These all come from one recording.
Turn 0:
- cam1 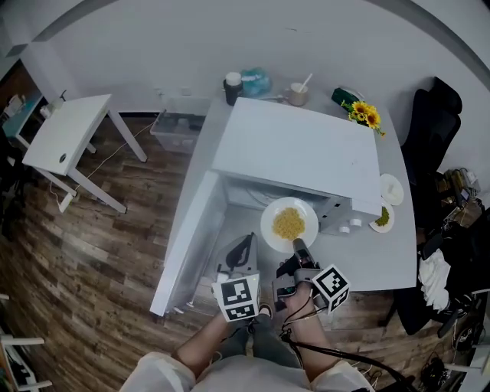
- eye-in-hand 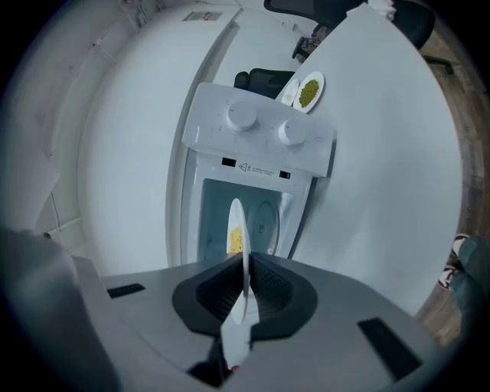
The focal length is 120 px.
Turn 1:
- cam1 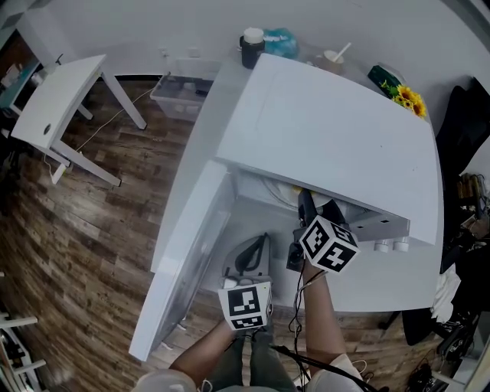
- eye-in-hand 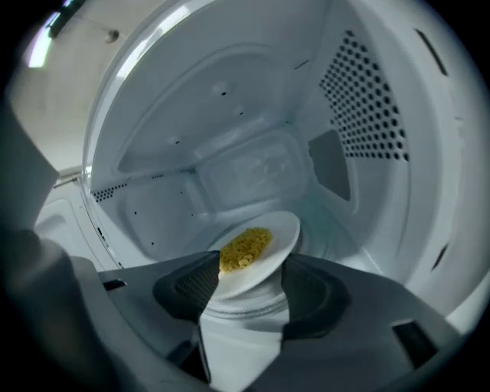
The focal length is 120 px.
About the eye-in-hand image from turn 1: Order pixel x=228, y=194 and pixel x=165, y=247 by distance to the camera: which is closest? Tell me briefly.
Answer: Looks like pixel x=165, y=247.
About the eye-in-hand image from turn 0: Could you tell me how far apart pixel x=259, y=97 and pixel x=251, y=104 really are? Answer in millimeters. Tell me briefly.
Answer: Around 24 millimetres.
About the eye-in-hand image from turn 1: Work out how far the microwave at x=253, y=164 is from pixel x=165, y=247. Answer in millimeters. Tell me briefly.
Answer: They're about 275 millimetres apart.
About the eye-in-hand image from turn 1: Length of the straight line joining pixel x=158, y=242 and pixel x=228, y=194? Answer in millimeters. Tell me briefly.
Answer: It comes to 213 millimetres.
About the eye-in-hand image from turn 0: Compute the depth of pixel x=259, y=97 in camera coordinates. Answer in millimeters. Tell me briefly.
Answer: Maybe 135 millimetres.
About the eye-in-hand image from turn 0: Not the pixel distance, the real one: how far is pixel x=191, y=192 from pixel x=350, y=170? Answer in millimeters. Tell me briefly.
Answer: Roughly 267 millimetres in a straight line.
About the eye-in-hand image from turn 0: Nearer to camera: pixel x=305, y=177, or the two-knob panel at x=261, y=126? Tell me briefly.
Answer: The two-knob panel at x=261, y=126 is the nearer one.
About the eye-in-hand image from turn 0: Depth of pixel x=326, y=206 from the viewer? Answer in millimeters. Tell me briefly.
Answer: The depth is 194 millimetres.
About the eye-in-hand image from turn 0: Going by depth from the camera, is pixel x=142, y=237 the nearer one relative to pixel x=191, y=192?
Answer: No.
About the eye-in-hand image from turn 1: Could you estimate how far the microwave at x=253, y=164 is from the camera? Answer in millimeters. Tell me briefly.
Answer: Depth: 291 millimetres.
